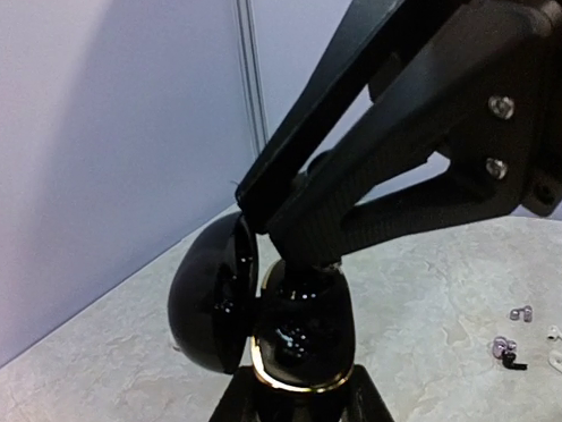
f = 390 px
[request] How far into the scene is pixel column 34, row 404, counting from the camera? Roughly is fine.
[reply] ~37 centimetres
[request] What is the direct line distance between pixel column 34, row 404 and the charging case at pixel column 300, row 344? Roughly is fine.
[reply] ~47 centimetres
[request] What is the Euclidean distance between pixel column 88, row 166 and pixel column 119, row 193? Roughly is fine.
[reply] ~8 centimetres
[request] Could you check which is nearer to the camera, pixel column 456, row 178 or pixel column 119, row 193?
[reply] Pixel column 456, row 178
